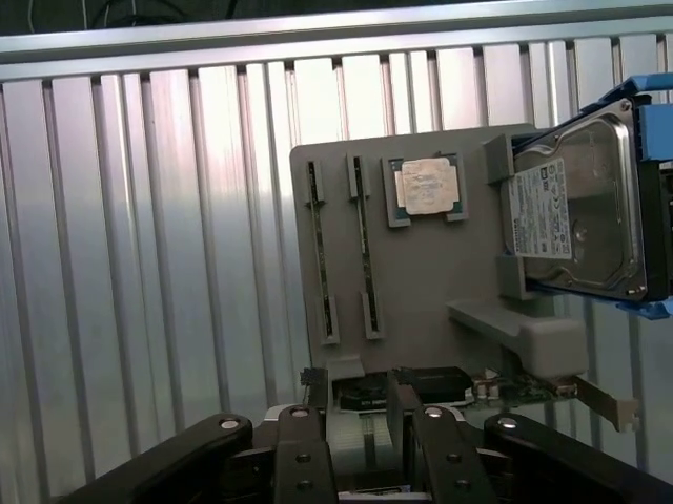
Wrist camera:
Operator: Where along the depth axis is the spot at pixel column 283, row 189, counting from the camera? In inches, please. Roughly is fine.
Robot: ~13 in
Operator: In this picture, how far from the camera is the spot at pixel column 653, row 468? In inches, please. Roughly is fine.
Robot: ~14 in
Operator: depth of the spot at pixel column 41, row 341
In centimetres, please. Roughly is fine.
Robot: ~34 cm
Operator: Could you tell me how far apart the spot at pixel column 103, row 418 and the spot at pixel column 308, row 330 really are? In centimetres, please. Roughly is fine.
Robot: ~19 cm
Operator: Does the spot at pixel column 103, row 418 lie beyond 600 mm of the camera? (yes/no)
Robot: no
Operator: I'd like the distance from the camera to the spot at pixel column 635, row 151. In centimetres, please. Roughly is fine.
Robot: ~20 cm
